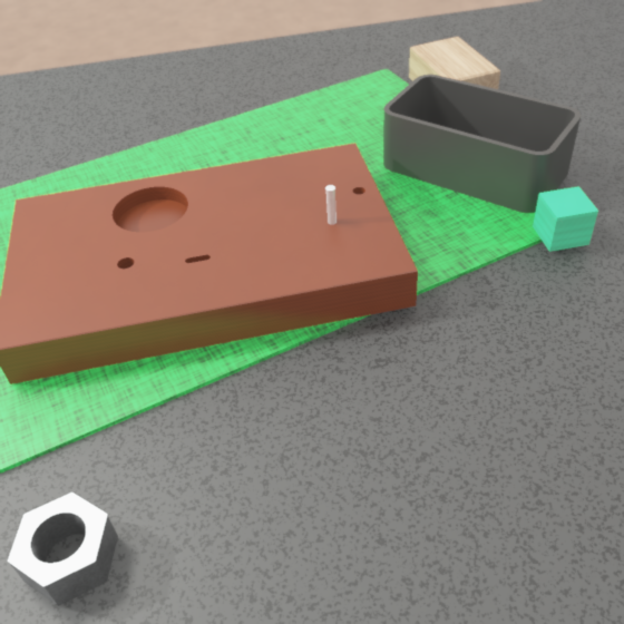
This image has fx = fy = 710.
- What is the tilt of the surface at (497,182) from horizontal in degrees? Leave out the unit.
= 90
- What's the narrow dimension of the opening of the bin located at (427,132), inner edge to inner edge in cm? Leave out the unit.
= 5.1
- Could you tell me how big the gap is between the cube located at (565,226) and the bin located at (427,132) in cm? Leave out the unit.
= 1.1
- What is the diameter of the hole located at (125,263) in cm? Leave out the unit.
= 0.9
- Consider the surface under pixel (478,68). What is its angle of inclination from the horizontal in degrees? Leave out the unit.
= 2
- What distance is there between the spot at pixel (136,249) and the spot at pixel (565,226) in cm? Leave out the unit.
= 22.3
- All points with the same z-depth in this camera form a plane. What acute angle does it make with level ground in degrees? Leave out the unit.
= 46
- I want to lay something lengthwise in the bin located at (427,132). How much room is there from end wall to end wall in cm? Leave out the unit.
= 9.8
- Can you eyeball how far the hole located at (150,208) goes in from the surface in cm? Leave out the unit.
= 0.9
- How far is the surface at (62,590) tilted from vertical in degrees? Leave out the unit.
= 0
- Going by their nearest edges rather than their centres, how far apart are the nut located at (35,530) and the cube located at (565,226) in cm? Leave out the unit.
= 25.7
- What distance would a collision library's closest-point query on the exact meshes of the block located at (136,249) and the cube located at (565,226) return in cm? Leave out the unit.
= 8.1
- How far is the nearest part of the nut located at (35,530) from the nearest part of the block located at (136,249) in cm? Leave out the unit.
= 7.8
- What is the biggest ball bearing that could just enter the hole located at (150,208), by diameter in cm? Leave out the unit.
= 4.2
